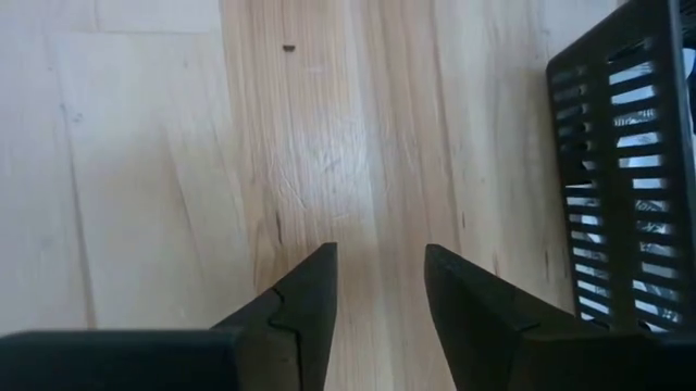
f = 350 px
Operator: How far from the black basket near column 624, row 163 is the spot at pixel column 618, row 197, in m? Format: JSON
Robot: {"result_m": 0.011}
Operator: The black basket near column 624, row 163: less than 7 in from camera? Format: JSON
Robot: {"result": true}
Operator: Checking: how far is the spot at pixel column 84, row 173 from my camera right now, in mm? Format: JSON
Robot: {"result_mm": 95}
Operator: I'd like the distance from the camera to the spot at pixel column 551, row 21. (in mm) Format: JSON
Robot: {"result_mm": 146}
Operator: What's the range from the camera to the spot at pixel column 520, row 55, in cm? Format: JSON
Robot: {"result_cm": 14.1}
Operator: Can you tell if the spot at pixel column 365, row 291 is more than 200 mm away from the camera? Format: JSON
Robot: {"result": false}
